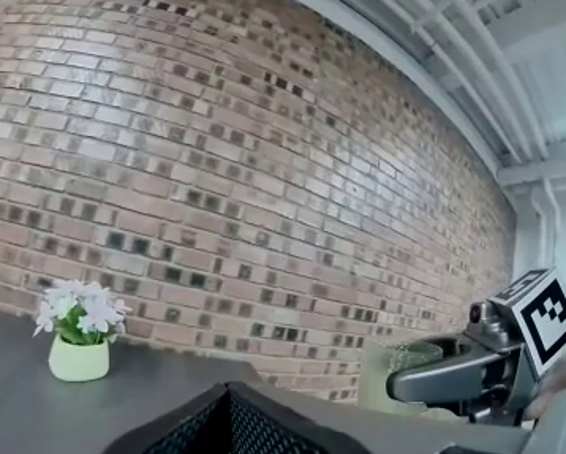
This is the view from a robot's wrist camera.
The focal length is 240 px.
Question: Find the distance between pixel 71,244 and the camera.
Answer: 50.1 centimetres.

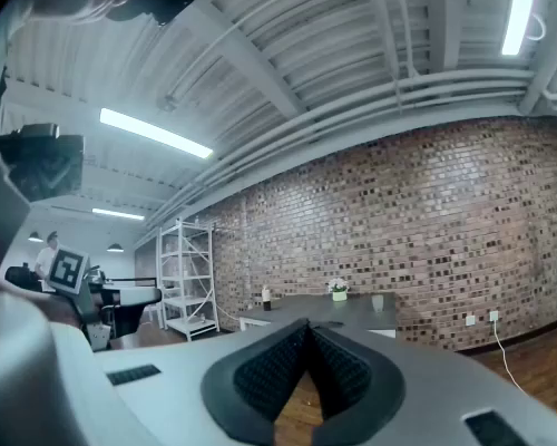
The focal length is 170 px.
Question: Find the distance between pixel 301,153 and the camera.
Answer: 215.0 centimetres.

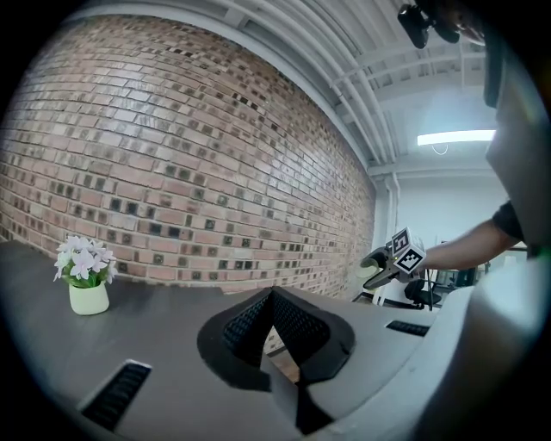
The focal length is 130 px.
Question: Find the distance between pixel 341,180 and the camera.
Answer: 130.1 centimetres.

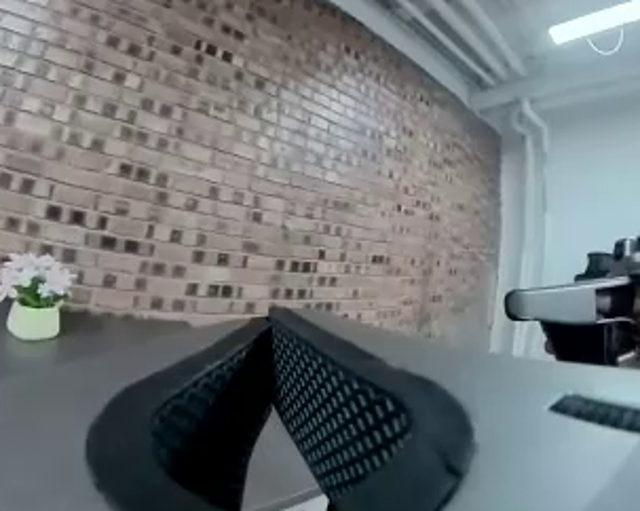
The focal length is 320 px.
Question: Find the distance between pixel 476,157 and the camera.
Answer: 263.0 centimetres.

